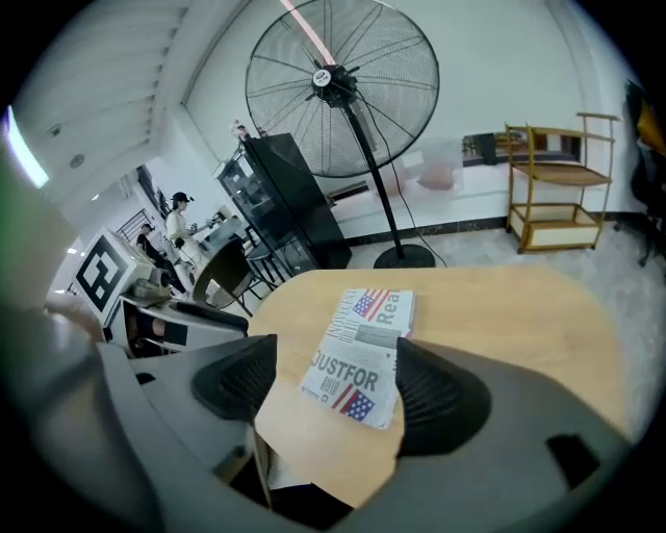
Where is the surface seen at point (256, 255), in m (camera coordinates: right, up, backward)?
(-0.639, 0.052, -1.227)

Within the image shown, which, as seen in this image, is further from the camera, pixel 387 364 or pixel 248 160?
pixel 248 160

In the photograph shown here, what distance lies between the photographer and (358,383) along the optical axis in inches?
8.26

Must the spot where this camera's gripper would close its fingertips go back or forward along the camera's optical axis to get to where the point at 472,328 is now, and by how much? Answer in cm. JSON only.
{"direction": "forward", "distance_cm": 10.1}

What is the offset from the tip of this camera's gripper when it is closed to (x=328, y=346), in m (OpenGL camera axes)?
(-0.003, -0.113, -0.179)

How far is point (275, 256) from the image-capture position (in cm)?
111.4

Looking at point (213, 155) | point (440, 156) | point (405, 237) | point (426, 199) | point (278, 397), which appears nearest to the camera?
point (278, 397)

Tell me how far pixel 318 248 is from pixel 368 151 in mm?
615

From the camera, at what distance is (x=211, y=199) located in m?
1.761

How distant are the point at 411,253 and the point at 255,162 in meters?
1.036

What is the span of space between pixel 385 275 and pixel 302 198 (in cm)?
71.4

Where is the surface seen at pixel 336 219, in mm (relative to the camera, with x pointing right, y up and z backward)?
(29, 367, -1316)

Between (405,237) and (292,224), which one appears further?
(405,237)

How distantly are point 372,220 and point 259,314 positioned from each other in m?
1.015

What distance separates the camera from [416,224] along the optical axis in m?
1.050

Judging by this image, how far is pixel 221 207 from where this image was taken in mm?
1815

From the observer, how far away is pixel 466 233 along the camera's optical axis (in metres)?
0.901

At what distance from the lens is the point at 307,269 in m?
1.078

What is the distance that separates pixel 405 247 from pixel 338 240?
49.0 cm

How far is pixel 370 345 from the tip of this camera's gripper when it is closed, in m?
0.186

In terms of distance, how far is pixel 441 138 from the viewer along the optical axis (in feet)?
1.784

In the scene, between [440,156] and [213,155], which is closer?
[440,156]

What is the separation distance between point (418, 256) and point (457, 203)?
0.443 m

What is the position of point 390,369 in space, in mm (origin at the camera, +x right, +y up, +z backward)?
(88, -165, -206)

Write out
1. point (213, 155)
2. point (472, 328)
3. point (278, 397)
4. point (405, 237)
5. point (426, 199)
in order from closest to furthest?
point (472, 328)
point (278, 397)
point (426, 199)
point (405, 237)
point (213, 155)

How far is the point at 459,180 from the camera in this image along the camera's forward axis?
633 millimetres

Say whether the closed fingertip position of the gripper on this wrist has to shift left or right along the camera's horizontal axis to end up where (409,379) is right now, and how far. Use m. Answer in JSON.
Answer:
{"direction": "right", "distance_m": 0.046}
